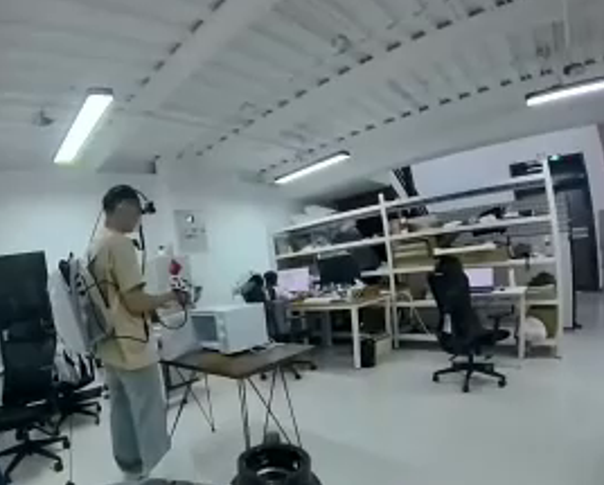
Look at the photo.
pixel (201, 183)/pixel (136, 28) closer to camera ... pixel (136, 28)
camera range to pixel (116, 337) ... 4 feet
depth reading for pixel (46, 443) ... 6 feet
closest to lens, pixel (95, 55) or pixel (336, 168) ... pixel (95, 55)
sensor-to-pixel (158, 57) distance ... 8 feet
